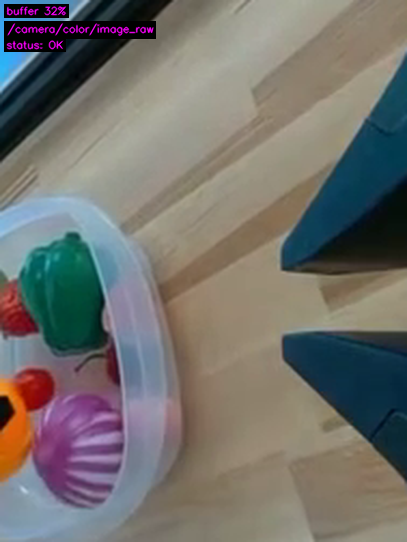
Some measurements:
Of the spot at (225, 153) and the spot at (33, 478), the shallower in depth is the spot at (225, 153).
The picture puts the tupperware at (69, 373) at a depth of 39.2 centimetres.
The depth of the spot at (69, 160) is 40.8 centimetres.
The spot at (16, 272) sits 39.6 centimetres from the camera.
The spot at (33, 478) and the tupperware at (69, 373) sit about 7.1 centimetres from each other.
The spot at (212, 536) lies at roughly 32.6 centimetres from the camera.
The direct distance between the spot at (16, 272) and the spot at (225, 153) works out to 13.9 centimetres.
